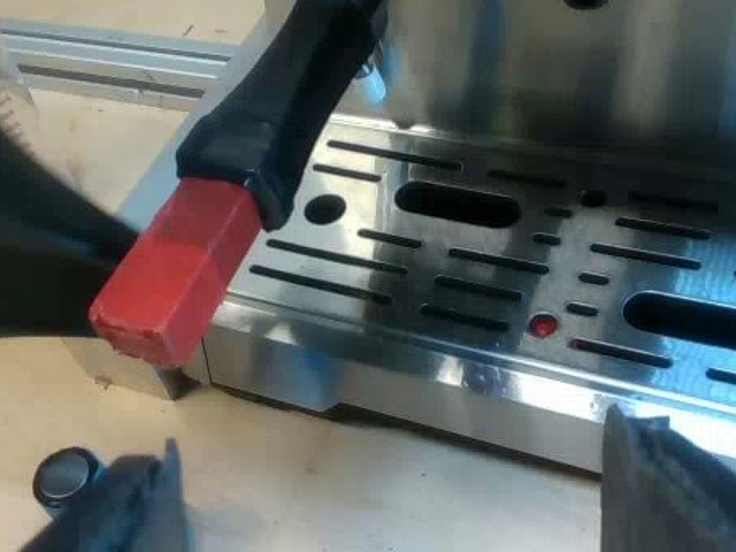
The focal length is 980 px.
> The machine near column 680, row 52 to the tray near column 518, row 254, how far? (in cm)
Approximately 9.6 cm.
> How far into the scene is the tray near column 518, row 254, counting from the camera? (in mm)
The tray near column 518, row 254 sits about 396 mm away.
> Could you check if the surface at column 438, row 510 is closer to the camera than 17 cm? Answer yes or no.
no
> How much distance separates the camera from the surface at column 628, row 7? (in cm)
36.9 cm, roughly.
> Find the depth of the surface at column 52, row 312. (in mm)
About 257 mm.
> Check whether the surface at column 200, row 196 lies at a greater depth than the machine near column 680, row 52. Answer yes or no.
no
